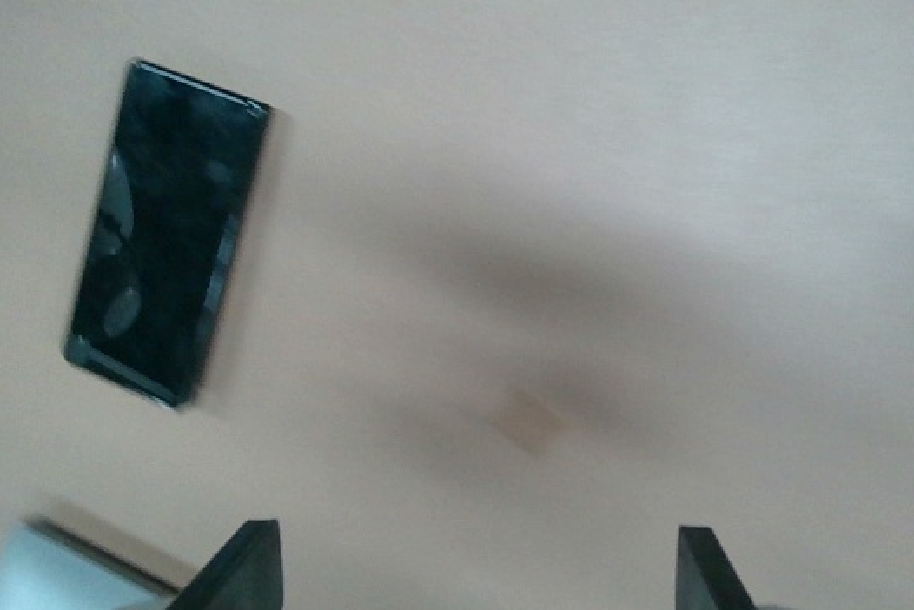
TCP approach offset of the black phone seen at <186, 143> (centimetres): 17
up-down alignment to the black phone seen at <186, 143>, tool frame (centimetres; use signs: + is up): 11
left/right shift for the black phone seen at <186, 143> (centimetres; count right as positive): -15
